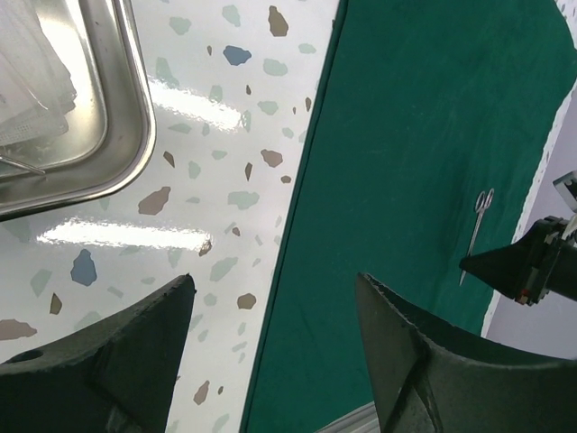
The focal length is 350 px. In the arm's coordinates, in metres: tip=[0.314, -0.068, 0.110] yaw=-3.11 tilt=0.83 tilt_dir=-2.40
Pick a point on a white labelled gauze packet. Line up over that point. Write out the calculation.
White labelled gauze packet: at (37, 89)
Where the gripper would land: (178, 216)
Offset right in the image: about -0.062 m
Offset up in the image: about 0.074 m
Image right, in the arm's axes = (cos(yaw), sin(yaw)) = (cos(-3.11), sin(-3.11)) = (-1.000, -0.032)
Image up, in the arm's axes = (-sin(yaw), cos(yaw)) = (0.032, -1.000)
Move = offset right * image right + offset up * image up = -0.062 * (-1.000, -0.032) + 0.074 * (0.032, -1.000) = (0.064, -0.072) m
New position = tip + move = (0.314, -0.068) + (0.064, -0.072) = (0.378, -0.140) m
Length of the move = sqrt(0.064^2 + (-0.072)^2) = 0.096 m
Lined up before moving (within 0.02 m)? 0.096 >= 0.02, so no
